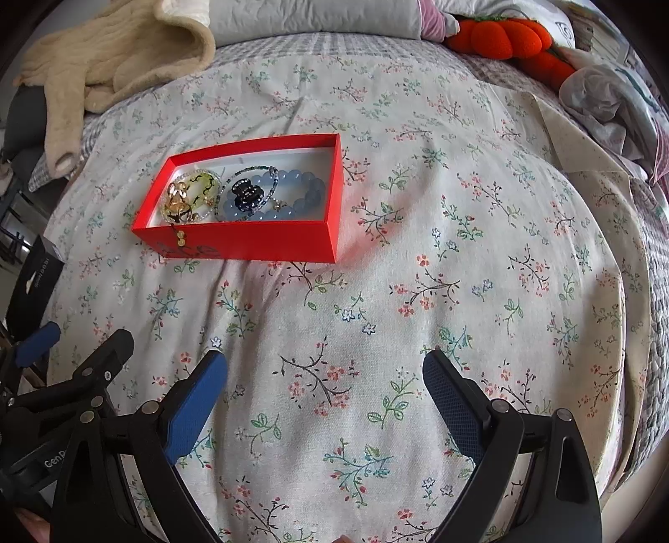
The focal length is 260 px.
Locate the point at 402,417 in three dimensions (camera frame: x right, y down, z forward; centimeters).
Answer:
(5.1, 9.1, 15.1)

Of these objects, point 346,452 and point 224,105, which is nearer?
point 346,452

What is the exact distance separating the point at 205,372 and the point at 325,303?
0.367ft

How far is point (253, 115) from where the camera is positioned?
13.10 inches

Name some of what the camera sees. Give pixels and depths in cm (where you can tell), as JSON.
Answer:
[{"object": "dark clip", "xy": [247, 194], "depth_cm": 17.8}, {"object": "blue bead bracelet", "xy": [289, 200]}]

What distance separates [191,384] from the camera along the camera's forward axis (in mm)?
79

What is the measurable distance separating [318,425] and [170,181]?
25.8 centimetres

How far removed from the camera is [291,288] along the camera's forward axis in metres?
0.195

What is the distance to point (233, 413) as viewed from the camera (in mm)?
157

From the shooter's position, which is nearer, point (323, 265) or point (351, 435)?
point (351, 435)

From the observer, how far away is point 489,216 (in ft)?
0.692

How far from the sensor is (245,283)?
0.210m

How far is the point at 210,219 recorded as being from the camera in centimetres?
19.4

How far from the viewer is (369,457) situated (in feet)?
0.467

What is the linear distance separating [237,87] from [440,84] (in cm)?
34.9

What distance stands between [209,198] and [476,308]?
0.245 m

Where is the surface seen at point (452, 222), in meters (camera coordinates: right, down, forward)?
(0.115, -0.055, 0.212)
